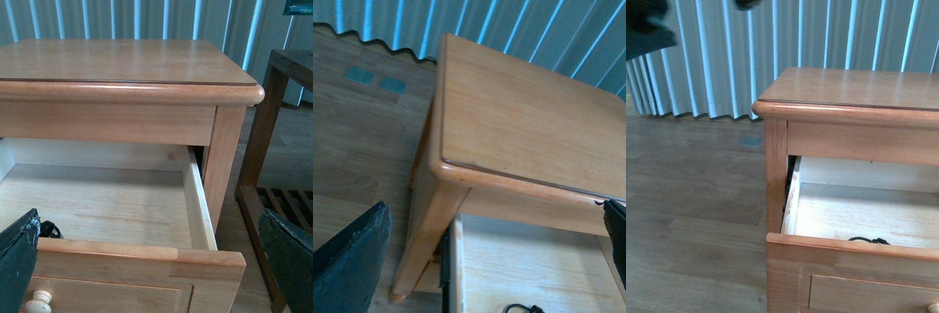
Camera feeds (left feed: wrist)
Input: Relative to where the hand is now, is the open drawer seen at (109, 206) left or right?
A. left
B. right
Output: A. left
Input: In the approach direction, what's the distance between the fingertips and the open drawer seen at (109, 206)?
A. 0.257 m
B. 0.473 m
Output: A. 0.257 m
